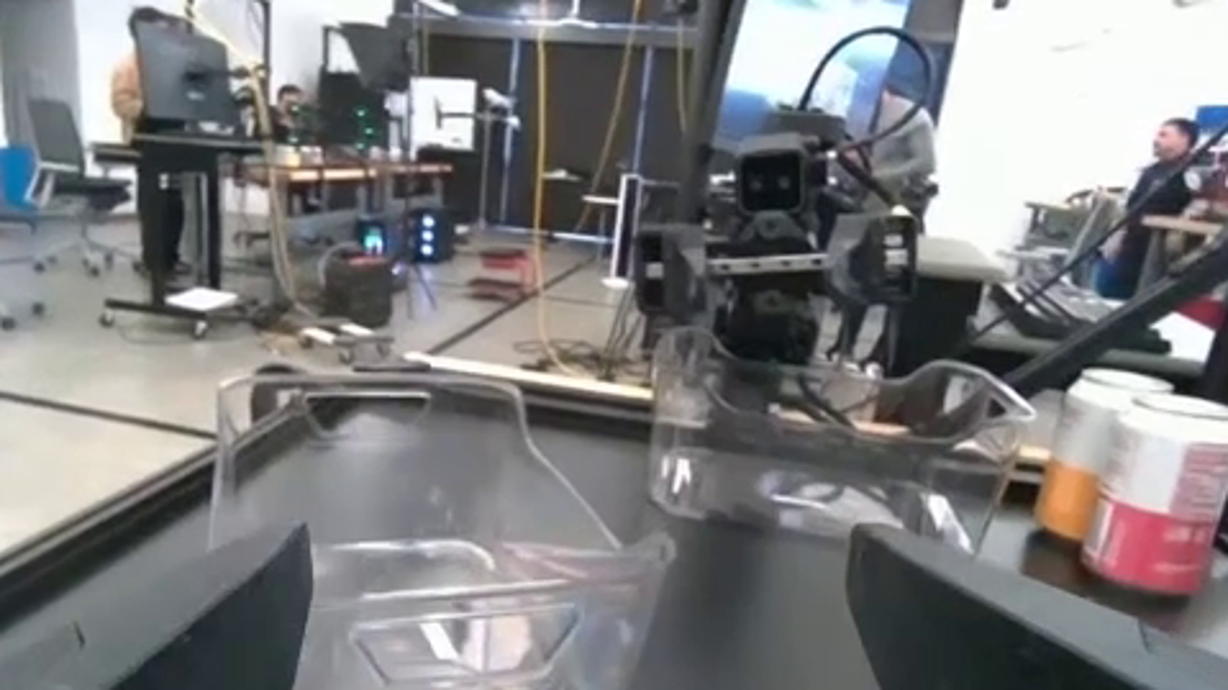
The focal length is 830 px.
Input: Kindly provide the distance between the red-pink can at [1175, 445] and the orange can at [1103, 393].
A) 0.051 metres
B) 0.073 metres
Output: B
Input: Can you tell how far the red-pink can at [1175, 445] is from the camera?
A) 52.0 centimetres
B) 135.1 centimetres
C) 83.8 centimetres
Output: A
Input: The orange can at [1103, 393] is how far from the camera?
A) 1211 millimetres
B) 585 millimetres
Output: B
